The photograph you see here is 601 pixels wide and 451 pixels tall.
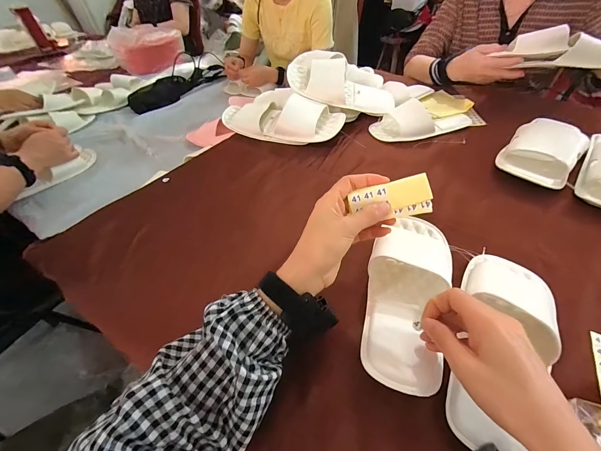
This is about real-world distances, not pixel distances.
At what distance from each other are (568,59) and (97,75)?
164.4cm

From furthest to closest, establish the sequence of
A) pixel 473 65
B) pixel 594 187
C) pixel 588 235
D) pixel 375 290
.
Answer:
pixel 473 65, pixel 594 187, pixel 588 235, pixel 375 290

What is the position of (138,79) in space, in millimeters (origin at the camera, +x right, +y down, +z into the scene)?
(-685, -622, 1227)

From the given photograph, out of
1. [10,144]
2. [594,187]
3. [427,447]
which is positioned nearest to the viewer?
[427,447]

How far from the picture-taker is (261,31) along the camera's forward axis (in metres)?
1.18

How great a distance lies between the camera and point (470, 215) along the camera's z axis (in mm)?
450

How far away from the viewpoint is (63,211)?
0.72m

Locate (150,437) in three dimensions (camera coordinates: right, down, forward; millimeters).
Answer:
(-121, 172, 236)

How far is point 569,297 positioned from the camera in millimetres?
349

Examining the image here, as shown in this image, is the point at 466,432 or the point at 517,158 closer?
the point at 466,432

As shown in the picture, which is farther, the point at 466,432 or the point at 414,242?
the point at 414,242

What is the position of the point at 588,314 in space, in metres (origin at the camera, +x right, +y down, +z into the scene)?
(0.345, 0.106, 0.331)

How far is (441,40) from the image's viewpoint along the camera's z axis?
2.779 ft

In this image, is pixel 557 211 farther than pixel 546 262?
Yes

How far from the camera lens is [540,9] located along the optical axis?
730 mm

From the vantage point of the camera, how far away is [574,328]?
1.062 feet

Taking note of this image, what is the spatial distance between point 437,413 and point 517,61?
744mm

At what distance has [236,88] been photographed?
110.5 centimetres

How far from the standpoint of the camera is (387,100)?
26.42 inches

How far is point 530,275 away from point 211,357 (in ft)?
1.30

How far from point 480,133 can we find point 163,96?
1032mm

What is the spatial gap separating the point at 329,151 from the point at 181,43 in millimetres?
1237

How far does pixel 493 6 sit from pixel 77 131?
129.7 cm
